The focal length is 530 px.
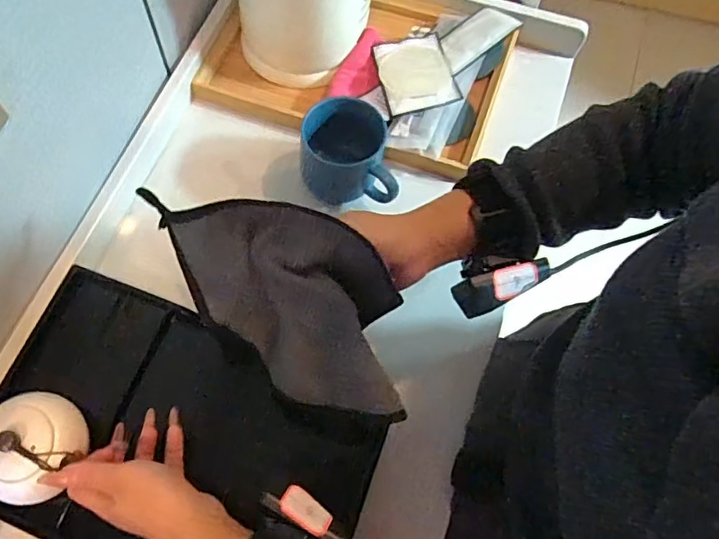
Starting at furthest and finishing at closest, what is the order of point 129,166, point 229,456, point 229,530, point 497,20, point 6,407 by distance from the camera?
1. point 497,20
2. point 129,166
3. point 229,456
4. point 6,407
5. point 229,530

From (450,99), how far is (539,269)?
0.24 m

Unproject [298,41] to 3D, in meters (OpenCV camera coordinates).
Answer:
(-0.067, -0.246, 0.579)

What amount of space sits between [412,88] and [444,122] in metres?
0.05

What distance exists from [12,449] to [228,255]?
0.698 ft

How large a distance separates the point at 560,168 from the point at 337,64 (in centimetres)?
31.4

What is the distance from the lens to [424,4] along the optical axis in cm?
66.1

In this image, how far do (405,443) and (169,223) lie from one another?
281mm

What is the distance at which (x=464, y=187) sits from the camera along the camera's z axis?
1.350ft

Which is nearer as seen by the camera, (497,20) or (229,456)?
(229,456)

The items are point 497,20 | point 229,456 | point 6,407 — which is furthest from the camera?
point 497,20

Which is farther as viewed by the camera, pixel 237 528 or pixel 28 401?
pixel 28 401

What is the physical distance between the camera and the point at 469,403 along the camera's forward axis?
0.48 meters

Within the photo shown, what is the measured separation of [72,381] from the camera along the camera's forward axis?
457 millimetres

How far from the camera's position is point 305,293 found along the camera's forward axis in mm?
373

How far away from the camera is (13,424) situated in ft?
1.17

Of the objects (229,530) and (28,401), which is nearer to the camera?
(229,530)

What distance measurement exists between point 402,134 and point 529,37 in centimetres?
21.4

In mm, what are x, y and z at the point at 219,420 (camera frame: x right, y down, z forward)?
(-125, 136, 456)

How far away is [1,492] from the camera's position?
357 millimetres

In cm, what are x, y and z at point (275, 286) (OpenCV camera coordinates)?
(-6.1, 1.3, 37.5)

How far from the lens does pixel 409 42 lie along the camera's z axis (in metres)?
0.62

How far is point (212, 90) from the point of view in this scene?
1.937ft
